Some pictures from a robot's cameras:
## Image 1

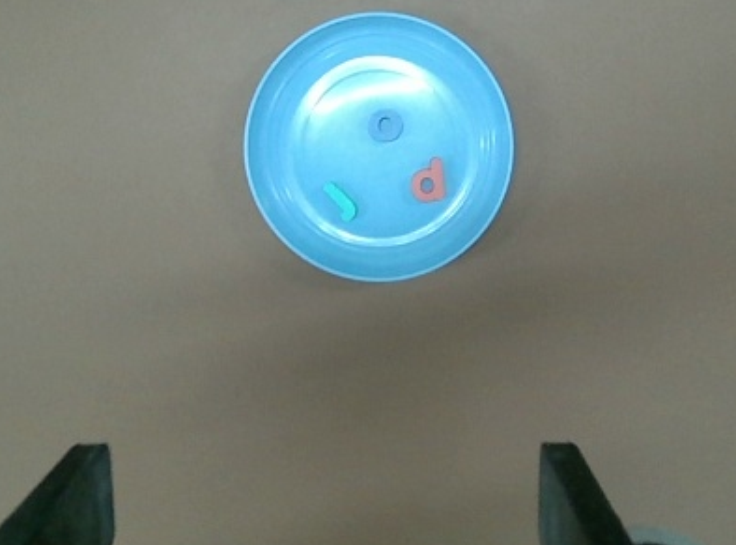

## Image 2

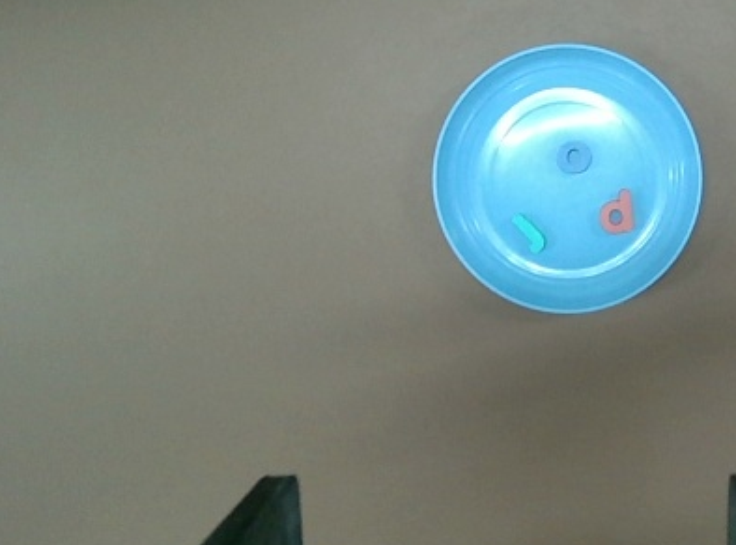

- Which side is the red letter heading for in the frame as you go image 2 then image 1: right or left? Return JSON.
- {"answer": "left"}
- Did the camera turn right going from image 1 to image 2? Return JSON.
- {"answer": "no"}
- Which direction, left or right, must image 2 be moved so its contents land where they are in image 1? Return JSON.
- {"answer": "left"}
